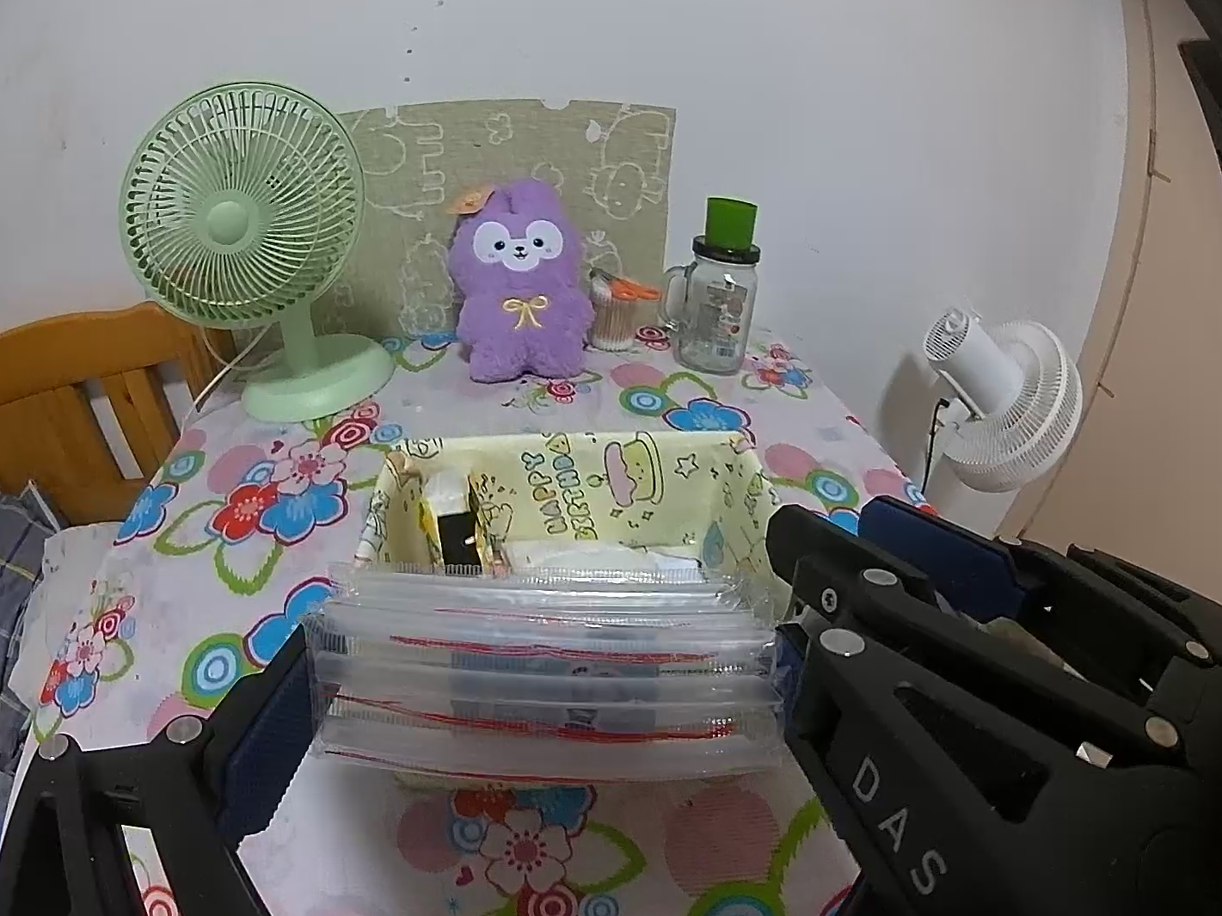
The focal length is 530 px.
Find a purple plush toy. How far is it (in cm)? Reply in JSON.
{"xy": [518, 253], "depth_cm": 49.2}
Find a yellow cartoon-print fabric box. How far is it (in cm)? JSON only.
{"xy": [699, 494], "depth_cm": 30.0}
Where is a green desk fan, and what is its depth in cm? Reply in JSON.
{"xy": [241, 199], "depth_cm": 30.3}
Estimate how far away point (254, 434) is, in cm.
45.3
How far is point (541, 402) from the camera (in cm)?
49.6
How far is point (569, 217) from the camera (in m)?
0.564
